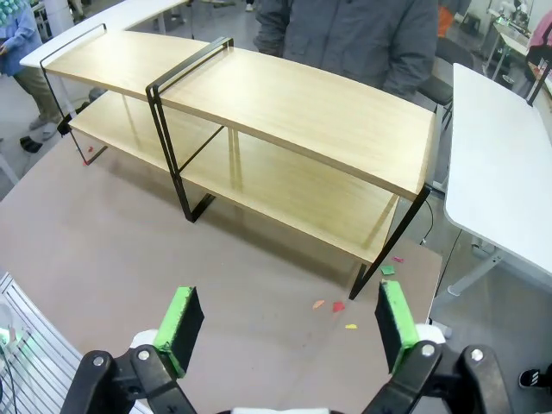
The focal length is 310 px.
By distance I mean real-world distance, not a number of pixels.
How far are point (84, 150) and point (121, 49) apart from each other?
43.1 cm

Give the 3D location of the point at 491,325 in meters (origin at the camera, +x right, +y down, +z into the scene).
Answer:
(1.134, 0.595, 1.300)

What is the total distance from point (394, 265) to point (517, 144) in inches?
35.20

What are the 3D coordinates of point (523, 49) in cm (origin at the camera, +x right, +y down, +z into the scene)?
(255.5, -169.5, 216.5)

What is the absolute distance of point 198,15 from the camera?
3224 mm

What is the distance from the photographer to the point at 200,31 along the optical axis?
2.903 metres

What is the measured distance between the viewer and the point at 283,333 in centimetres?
57.4

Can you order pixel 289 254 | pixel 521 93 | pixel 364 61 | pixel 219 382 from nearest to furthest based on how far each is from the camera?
pixel 219 382, pixel 289 254, pixel 364 61, pixel 521 93

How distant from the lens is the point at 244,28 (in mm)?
2964

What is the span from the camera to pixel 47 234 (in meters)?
0.662

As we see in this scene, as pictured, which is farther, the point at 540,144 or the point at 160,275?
the point at 540,144

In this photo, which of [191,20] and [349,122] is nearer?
[349,122]

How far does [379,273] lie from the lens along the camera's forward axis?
2.159 feet

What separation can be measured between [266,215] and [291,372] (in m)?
0.297

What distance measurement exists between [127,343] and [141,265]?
17.8 centimetres

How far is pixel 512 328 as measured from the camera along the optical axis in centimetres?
128.2

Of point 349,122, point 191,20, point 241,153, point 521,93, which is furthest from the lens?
point 191,20

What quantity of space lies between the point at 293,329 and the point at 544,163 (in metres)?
1.236

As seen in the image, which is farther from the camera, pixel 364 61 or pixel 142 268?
pixel 364 61

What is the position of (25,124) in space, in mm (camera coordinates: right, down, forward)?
(-2133, -751, 1957)

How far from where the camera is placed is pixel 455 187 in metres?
0.819

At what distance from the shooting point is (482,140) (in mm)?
977

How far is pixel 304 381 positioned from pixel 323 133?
1.428 ft
